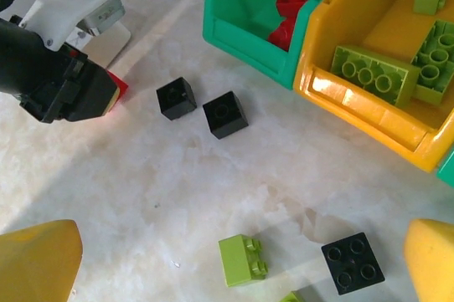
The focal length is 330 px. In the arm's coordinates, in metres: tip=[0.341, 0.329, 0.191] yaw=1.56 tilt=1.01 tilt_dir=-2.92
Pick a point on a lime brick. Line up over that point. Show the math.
Lime brick: pixel (242, 259)
Spot straight below the gripper: (328, 274)
Gap right in the picture ≈ -0.053 m
Gap up in the picture ≈ 0.009 m
Picture right, in the arm's axes = (cos(yaw), sin(yaw)) = (cos(1.56), sin(1.56)) = (0.011, 1.000)
Picture up, in the arm's axes = (-sin(yaw), cos(yaw)) = (-1.000, 0.011)
Move = gap right · picture right + gap up · picture up = -0.053 · (0.011, 1.000) + 0.009 · (-1.000, 0.011) = (-0.010, -0.053) m
Target = tip + move = (0.341, 0.329) + (-0.010, -0.053) = (0.331, 0.276) m
Distance to move = √((-0.010)² + (-0.053)²) = 0.054 m
Lined up before moving (within 0.02 m)? 0.054 ≥ 0.02, so no
